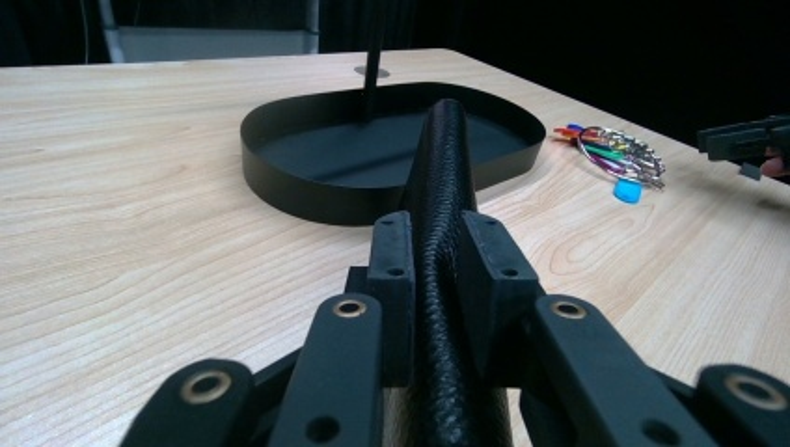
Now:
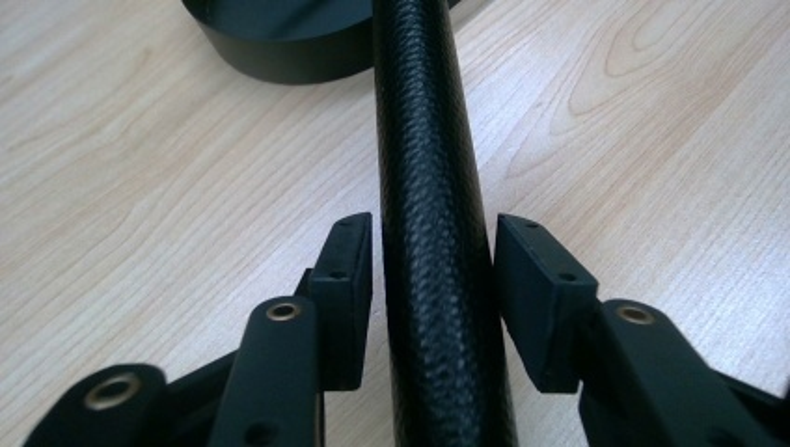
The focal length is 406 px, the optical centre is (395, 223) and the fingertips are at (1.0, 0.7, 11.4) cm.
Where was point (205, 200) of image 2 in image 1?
[203, 284]
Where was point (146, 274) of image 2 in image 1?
[112, 336]
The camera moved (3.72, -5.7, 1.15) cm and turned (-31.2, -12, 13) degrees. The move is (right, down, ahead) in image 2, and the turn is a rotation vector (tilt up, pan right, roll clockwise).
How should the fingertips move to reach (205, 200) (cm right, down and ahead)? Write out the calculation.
In image 1: (203, 284)
Lens distortion: small
With the camera's turn undone = (203, 284) rotated by (31.2, 12, -13) degrees = (287, 92)
Parallax in y = 92 - 200 = -108 px
Pixels from centre = 92 - 223 = -131 px
Depth = (focal length * move down - pixels from centre * move ahead) / parallax = (406 * (-5.7) - (-131) * 1.15) / (-108) = (-2314.2 - (-150.65)) / (-108) = -2163.55 / (-108) = 20.0 cm
Right of the camera = (x - centre x) * depth / focal length = (205 - 395) * 20.0 / 406 = -9.4 cm
Down from the camera = (y - centre y) * depth / focal length = (200 - 223) * 20.0 / 406 = -1.1 cm
Offset = (right, down, depth) - fingertips = (-9.4, -1.1, 20.0) - (1.0, 0.7, 11.4) = (-10.4, -1.8, 8.6) cm
Between the fingers? no
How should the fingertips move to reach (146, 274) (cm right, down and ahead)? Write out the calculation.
In image 1: (112, 336)
Lens distortion: small
With the camera's turn undone = (112, 336) rotated by (31.2, 12, -13) degrees = (235, 155)
Parallax in y = 155 - 274 = -119 px
Pixels from centre = 155 - 223 = -68 px
Depth = (focal length * move down - pixels from centre * move ahead) / parallax = (406 * (-5.7) - (-68) * 1.15) / (-119) = (-2314.2 - (-78.2)) / (-119) = -2236 / (-119) = 18.8 cm
Right of the camera = (x - centre x) * depth / focal length = (146 - 395) * 18.8 / 406 = -11.5 cm
Down from the camera = (y - centre y) * depth / focal length = (274 - 223) * 18.8 / 406 = 2.4 cm
Offset = (right, down, depth) - fingertips = (-11.5, 2.4, 18.8) - (1.0, 0.7, 11.4) = (-12.5, 1.7, 7.4) cm
Between the fingers? no
